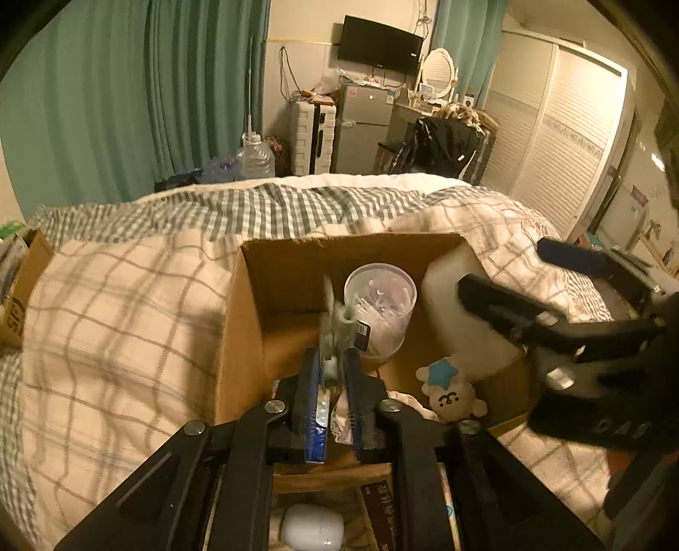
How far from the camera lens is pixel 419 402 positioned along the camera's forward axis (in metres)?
0.224

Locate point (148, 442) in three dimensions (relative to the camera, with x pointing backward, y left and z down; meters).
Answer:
(-0.134, 0.134, 0.113)

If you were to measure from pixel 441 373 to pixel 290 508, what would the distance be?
180 millimetres

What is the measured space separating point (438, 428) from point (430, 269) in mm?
208

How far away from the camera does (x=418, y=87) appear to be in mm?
1689

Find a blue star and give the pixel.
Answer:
(443, 371)

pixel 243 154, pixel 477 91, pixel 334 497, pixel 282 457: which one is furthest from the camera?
pixel 477 91

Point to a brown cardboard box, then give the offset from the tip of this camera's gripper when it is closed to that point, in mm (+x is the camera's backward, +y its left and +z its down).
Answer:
(242, 322), offset (-69, 69, -9)

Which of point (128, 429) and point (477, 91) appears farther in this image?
point (477, 91)

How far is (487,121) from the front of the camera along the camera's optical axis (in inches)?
70.72

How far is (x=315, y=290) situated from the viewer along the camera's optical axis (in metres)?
0.264

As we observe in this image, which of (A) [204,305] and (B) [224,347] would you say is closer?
(B) [224,347]

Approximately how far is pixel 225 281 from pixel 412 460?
27.2 centimetres

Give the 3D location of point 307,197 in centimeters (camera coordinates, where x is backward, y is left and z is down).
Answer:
(-44.9, 4.0, -16.7)

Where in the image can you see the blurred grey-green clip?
(335, 339)

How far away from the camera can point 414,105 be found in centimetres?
173.3

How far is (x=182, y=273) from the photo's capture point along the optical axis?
261 millimetres

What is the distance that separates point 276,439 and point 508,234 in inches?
16.74

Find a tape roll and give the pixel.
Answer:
[458,314]

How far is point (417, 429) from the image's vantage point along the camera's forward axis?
6.4cm

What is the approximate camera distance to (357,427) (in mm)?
71
